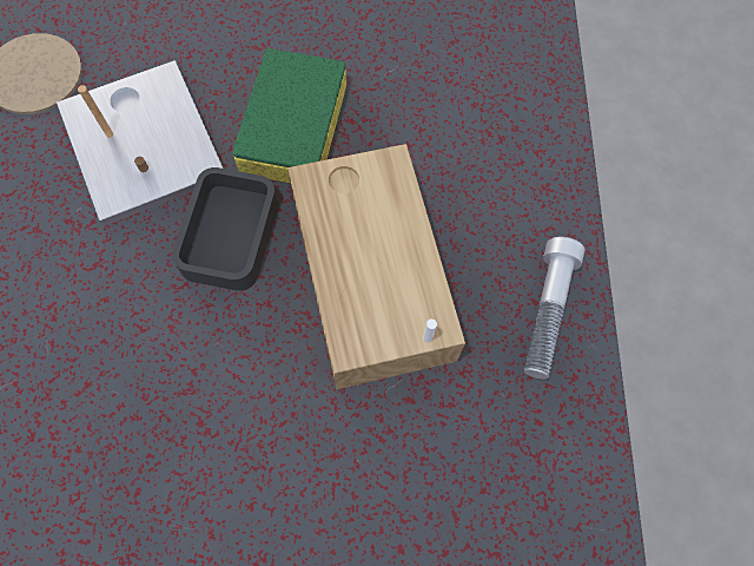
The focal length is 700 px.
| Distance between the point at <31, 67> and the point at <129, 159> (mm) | 145 |
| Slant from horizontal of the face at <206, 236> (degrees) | 0 |
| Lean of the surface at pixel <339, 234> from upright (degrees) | 90 |
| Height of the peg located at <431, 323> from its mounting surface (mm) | 33 |
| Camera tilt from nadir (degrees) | 21 |
